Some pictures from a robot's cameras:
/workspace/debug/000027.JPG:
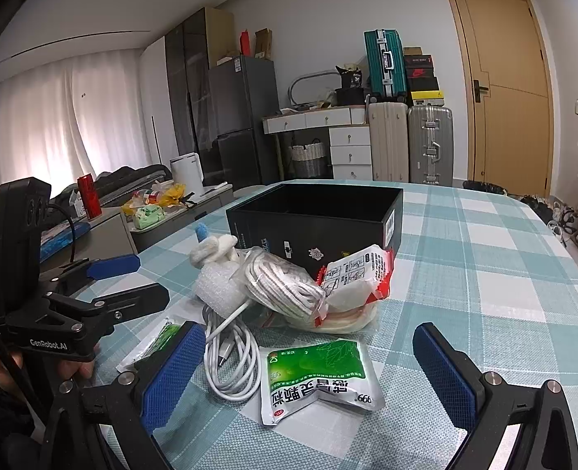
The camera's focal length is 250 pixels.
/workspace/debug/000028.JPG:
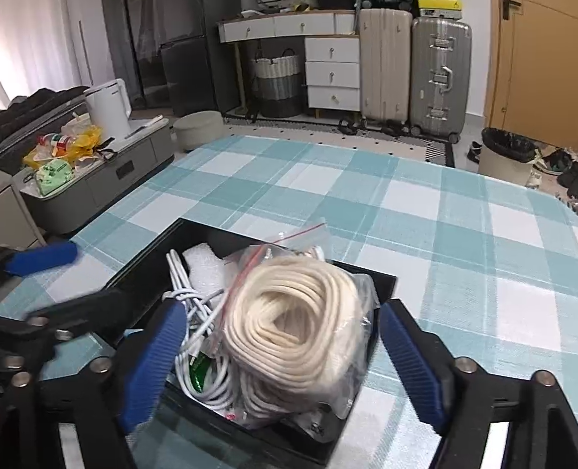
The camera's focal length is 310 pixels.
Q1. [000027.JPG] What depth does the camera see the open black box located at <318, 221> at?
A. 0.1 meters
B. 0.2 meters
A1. B

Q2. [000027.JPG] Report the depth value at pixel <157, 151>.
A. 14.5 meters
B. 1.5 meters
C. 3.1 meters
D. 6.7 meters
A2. C

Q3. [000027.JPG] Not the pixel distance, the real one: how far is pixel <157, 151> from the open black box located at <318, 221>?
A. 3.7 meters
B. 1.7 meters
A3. A

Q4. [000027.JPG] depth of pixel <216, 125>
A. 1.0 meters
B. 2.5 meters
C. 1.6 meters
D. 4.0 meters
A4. B

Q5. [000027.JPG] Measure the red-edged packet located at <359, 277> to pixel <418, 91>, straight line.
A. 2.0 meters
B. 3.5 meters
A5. A

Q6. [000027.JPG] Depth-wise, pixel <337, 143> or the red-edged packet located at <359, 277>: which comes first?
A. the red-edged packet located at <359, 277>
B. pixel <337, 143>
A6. A

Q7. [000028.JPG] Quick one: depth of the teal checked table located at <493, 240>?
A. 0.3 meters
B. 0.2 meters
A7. A

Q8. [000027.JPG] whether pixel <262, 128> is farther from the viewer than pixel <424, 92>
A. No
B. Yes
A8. B

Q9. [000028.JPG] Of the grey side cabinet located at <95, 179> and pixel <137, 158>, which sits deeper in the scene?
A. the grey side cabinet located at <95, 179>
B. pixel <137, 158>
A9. B

